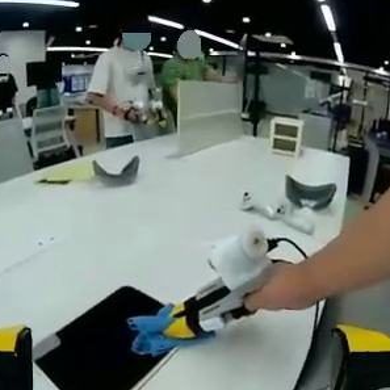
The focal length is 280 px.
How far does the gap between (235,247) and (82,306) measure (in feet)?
0.98

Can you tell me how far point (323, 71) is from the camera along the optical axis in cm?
538.3

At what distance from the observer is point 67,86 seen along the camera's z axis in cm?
525.7

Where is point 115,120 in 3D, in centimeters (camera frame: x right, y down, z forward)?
(-49.9, -47.7, 166.4)

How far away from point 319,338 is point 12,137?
52.97 inches

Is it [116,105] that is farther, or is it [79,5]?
[79,5]

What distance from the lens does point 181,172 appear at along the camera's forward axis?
3.705ft

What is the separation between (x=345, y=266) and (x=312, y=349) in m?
0.21

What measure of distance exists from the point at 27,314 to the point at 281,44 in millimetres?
6606

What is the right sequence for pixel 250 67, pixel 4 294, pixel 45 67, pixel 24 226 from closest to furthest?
pixel 4 294
pixel 24 226
pixel 250 67
pixel 45 67

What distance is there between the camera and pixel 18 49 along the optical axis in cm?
456.9

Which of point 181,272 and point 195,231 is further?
point 195,231

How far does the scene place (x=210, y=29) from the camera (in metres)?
5.43

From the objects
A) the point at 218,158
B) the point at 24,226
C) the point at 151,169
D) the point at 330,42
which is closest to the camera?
the point at 24,226

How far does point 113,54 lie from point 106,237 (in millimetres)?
1350

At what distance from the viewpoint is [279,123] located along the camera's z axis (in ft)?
4.92

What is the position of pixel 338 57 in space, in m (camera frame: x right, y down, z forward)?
(3.314, -3.174, 5.219)

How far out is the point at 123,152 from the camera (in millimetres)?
1404

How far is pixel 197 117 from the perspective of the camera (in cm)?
141.3

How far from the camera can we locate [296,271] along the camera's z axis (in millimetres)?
320

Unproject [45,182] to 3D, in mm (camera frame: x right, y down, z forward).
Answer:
(-582, -52, 976)

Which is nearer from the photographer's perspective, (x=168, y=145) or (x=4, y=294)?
(x=4, y=294)

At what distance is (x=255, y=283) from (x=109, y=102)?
1.52m
